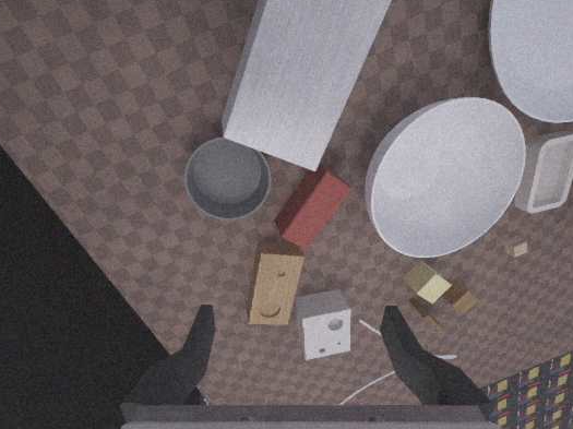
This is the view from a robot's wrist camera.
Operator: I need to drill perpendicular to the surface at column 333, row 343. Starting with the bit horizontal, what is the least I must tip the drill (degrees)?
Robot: 89°
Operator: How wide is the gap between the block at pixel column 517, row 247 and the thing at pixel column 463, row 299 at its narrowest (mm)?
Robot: 71 mm
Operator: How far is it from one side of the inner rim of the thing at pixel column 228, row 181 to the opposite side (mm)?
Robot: 75 mm
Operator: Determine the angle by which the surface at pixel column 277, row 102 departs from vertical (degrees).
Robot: 90°
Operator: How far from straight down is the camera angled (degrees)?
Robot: 26°
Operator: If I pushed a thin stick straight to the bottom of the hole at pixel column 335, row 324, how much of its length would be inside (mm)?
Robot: 10 mm
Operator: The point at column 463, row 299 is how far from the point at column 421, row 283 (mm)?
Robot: 77 mm
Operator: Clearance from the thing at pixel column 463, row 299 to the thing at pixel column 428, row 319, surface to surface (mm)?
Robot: 30 mm
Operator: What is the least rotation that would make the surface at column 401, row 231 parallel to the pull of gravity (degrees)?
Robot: 29°
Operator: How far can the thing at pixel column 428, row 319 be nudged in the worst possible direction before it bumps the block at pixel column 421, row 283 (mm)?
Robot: 14 mm
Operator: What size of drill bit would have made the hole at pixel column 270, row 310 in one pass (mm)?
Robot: 25 mm
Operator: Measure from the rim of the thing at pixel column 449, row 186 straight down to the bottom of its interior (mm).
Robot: 67 mm
